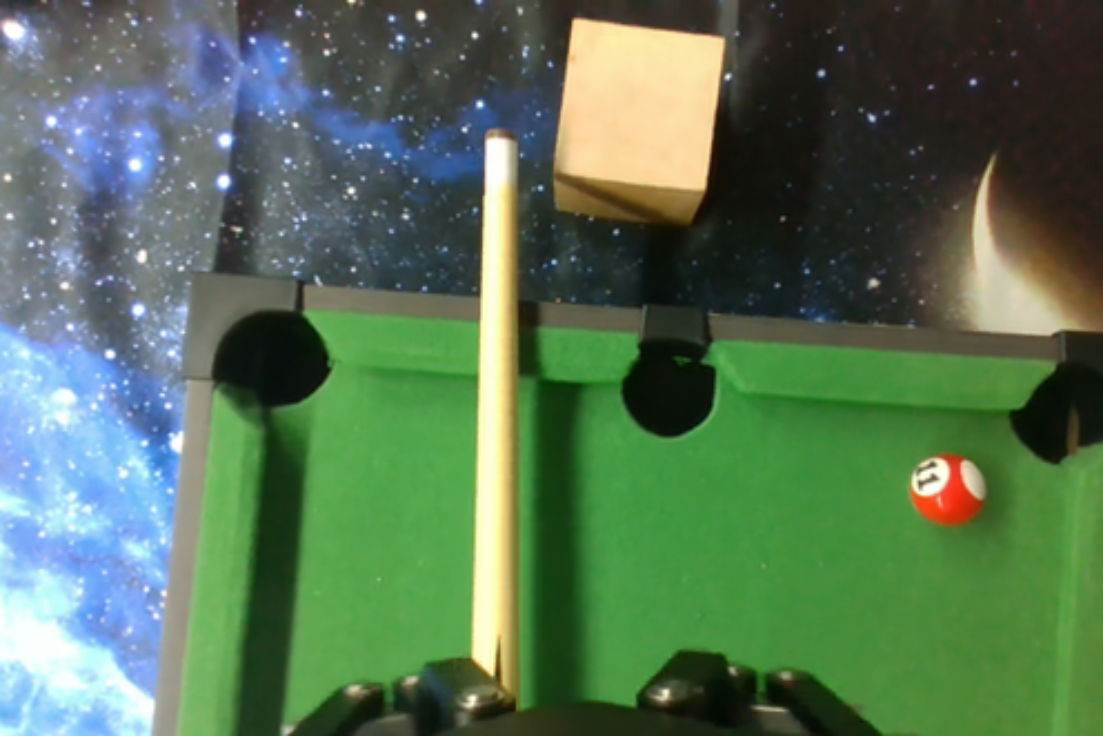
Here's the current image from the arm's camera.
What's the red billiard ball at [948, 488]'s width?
25 millimeters
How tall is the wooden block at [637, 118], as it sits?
58 millimeters
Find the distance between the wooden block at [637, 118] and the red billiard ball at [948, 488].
175 millimeters
